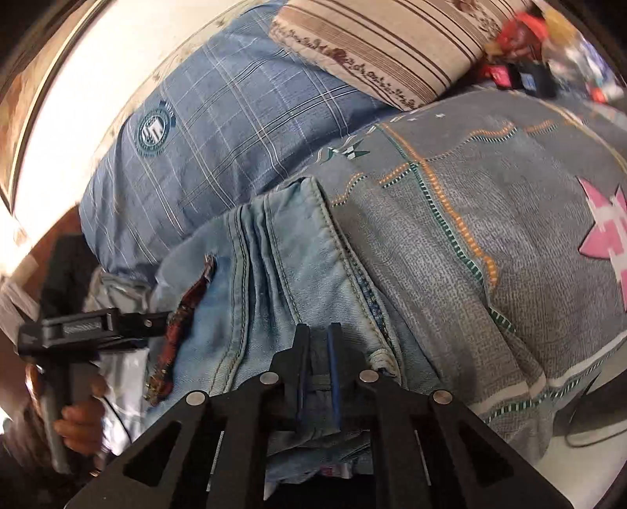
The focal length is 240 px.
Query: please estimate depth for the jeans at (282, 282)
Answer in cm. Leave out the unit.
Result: 13.9
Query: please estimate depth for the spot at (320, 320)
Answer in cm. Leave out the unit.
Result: 12.0
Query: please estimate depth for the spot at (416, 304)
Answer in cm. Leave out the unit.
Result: 10.8
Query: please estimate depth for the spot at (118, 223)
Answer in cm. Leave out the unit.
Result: 52.0
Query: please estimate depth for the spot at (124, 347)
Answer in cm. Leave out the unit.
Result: 15.3
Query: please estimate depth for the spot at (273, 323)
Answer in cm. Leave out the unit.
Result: 13.2
